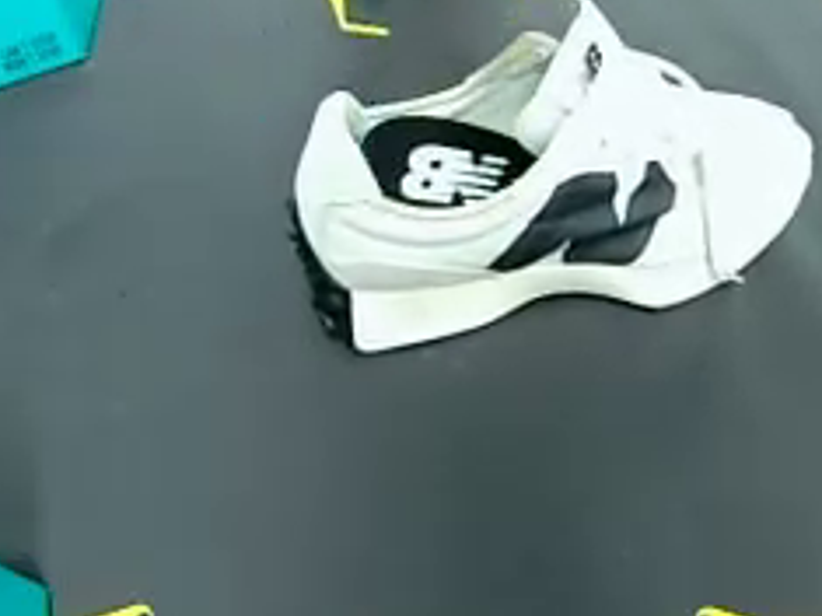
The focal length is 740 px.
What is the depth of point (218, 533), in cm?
32.3
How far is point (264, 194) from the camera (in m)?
0.427
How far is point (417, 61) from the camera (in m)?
0.487
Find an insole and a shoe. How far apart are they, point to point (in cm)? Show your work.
Insole: at (428, 166), depth ≈ 33.2 cm
Shoe: at (578, 169), depth ≈ 32.0 cm
Gap in the image plane ≈ 6.7 cm
Depth gap = 33.2 - 32.0 = 1.2 cm
Distance = sqrt(gap in the image plane^2 + depth gap^2) = sqrt(6.7^2 + 1.2^2) = 6.8 cm
